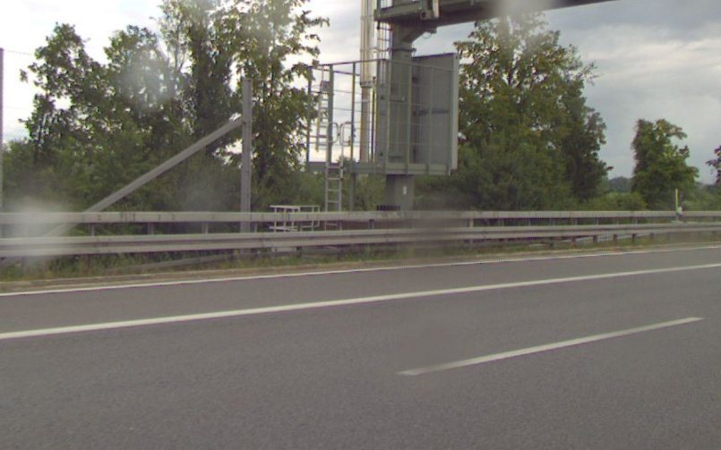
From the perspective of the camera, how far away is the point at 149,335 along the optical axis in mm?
9178

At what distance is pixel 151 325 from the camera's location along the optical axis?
389 inches

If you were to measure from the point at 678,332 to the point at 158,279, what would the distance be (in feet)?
27.7

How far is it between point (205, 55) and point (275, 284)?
3389 centimetres

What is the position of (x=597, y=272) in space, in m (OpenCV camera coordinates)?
(4.60, 0.90, 18.31)

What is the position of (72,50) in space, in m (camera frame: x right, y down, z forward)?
(-11.41, -6.66, 33.88)

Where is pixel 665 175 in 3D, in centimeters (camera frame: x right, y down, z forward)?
(2158, -345, 6710)

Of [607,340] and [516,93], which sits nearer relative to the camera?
[607,340]

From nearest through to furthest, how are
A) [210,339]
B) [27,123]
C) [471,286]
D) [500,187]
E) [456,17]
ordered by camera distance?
1. [210,339]
2. [471,286]
3. [456,17]
4. [27,123]
5. [500,187]

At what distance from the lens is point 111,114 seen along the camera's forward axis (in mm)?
38618

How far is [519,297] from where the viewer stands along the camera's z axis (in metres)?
13.8

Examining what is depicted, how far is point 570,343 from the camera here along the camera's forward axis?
9500mm

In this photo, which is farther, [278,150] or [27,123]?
[278,150]

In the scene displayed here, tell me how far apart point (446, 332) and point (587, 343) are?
1452mm

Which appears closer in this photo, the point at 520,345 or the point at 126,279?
the point at 520,345

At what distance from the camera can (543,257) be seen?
22939 mm

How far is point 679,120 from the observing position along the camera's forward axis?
66.5 meters

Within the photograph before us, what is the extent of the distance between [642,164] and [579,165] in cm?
1191

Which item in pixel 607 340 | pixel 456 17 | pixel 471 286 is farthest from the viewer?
pixel 456 17

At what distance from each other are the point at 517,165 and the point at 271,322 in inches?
1426

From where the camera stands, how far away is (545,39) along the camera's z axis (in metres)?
50.6

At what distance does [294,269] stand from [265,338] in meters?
8.80

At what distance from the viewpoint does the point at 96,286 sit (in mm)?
13939
